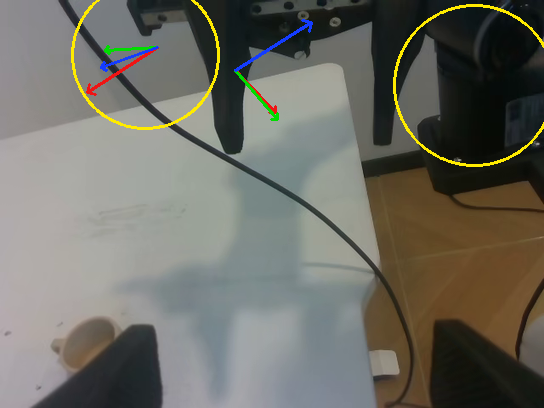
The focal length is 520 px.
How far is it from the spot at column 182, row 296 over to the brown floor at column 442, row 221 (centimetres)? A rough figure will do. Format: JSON {"result_cm": 111}
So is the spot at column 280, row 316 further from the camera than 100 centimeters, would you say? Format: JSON {"result": false}
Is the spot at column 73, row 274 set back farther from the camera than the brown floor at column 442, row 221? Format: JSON {"result": false}
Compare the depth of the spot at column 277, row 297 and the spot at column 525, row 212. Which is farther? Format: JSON {"result": "spot at column 525, row 212"}
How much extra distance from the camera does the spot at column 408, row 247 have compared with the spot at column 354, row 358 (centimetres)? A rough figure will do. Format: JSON {"result_cm": 102}
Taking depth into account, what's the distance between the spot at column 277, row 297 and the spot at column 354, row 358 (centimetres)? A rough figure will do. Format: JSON {"result_cm": 9}
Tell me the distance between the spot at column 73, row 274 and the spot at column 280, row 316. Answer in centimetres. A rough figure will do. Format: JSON {"result_cm": 24}
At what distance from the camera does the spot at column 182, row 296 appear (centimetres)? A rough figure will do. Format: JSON {"result_cm": 49}
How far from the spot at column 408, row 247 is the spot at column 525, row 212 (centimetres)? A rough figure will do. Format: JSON {"result_cm": 32}
